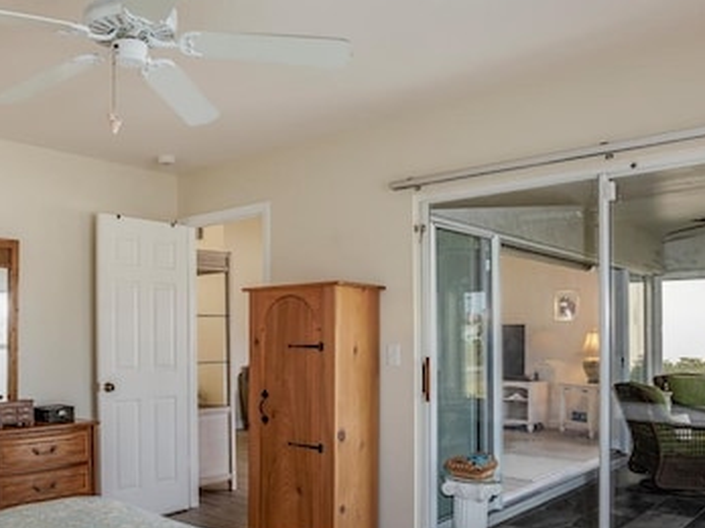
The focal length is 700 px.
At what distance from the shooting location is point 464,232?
13.4 ft

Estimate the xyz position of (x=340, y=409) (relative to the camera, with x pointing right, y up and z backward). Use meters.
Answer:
(-0.07, -0.78, -3.72)

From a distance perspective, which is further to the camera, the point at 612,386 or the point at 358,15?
the point at 612,386

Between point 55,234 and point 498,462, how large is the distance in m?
3.10

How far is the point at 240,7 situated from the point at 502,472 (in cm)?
282

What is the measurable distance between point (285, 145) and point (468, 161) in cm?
128

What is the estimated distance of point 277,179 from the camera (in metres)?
4.65

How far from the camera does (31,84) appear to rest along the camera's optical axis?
2298 millimetres

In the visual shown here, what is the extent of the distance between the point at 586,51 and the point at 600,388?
154 centimetres

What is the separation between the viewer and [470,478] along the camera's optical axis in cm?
393

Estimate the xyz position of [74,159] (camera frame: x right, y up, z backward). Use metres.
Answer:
(-1.91, 0.72, -4.60)

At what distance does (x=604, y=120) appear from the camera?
3.45 metres

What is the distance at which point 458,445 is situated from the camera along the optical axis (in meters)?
4.11

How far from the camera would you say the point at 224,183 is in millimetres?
4979

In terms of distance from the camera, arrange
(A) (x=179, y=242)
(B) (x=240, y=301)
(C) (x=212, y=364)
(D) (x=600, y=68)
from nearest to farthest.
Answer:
1. (D) (x=600, y=68)
2. (A) (x=179, y=242)
3. (C) (x=212, y=364)
4. (B) (x=240, y=301)

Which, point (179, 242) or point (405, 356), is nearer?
point (405, 356)

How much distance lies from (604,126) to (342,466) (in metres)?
2.08

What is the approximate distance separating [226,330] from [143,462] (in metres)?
1.65

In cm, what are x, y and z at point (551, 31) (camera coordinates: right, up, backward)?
(78, 93, -306)

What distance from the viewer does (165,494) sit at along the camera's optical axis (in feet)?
15.5

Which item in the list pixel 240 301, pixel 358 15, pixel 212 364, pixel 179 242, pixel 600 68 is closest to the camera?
pixel 358 15

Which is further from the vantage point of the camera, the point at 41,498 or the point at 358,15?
the point at 41,498

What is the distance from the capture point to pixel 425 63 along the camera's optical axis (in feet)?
10.9
